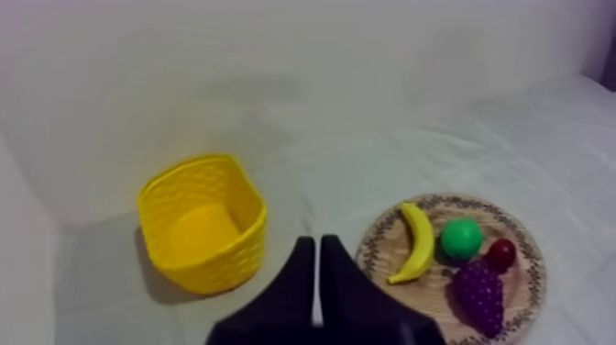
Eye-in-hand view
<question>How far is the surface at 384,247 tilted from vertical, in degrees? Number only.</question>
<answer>82</answer>
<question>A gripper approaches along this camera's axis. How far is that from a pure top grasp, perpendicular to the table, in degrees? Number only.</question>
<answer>50</answer>
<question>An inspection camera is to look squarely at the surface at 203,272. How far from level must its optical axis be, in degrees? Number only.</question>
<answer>11</answer>
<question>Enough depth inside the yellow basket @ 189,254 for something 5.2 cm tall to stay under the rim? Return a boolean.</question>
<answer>True</answer>
